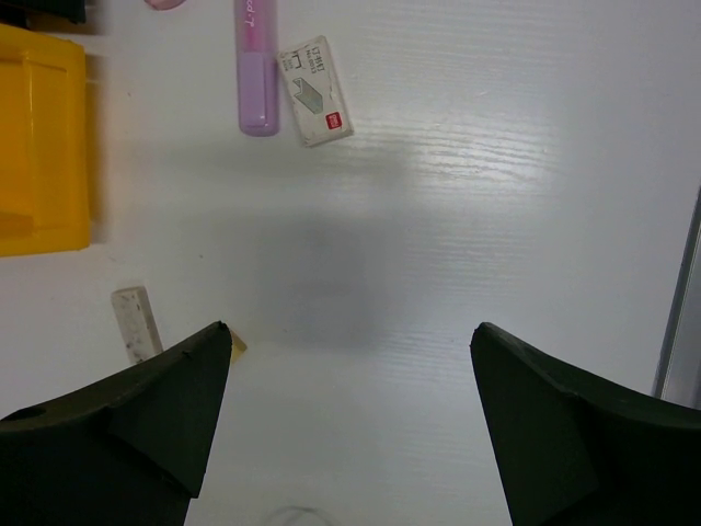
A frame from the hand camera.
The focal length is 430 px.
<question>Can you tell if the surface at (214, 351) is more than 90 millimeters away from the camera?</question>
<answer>Yep.</answer>
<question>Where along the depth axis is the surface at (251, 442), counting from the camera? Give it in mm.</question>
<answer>320 millimeters.</answer>
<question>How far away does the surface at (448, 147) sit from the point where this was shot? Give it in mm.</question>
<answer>262 millimeters.</answer>
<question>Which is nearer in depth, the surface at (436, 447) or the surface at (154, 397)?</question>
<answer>The surface at (154, 397).</answer>
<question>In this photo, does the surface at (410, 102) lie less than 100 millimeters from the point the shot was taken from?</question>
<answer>Nope.</answer>
